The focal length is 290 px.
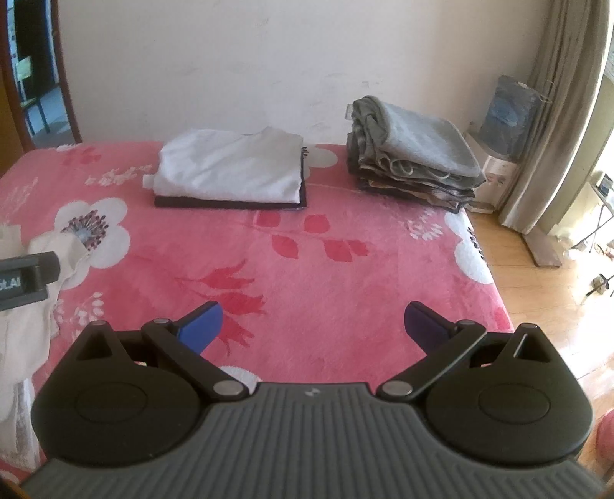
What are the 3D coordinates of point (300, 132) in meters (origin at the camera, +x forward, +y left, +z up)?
(1.358, 0.060, 0.540)

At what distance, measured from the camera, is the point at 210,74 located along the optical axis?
1112 millimetres

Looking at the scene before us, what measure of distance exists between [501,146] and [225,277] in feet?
4.603

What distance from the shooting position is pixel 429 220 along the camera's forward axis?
0.556 m

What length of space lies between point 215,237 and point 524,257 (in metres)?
1.578

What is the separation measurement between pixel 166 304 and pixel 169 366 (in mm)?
360

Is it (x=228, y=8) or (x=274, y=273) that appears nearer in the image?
(x=274, y=273)

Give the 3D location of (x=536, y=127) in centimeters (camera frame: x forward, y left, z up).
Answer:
(99.3, -107.9, 55.0)

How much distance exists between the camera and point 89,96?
1059 mm

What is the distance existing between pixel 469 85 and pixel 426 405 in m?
1.521

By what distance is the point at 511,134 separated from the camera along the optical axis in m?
1.072

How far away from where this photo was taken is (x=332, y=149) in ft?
2.301

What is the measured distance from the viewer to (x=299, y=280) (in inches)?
17.27

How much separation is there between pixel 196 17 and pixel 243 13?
215 mm

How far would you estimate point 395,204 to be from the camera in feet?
1.904

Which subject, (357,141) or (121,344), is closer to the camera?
(121,344)

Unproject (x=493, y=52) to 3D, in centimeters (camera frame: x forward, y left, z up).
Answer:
(94.5, -86.7, 90.8)

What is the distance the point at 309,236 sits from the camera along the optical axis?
50.2cm

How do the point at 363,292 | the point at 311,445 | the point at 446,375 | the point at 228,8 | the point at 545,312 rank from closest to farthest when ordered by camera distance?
the point at 311,445, the point at 446,375, the point at 363,292, the point at 228,8, the point at 545,312

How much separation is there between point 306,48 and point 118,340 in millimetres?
1319

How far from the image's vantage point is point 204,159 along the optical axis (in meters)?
0.533

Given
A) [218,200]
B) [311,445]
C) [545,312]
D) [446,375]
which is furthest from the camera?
[545,312]
